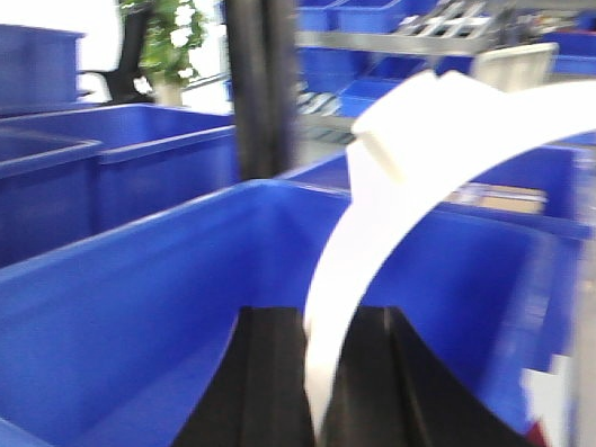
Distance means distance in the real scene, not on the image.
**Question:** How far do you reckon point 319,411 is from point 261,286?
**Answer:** That's roughly 0.573 m.

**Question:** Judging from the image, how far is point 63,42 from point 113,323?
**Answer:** About 0.927 m apart.

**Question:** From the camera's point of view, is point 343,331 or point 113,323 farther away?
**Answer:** I'd go with point 113,323.

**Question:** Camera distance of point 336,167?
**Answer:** About 0.804 m from the camera.

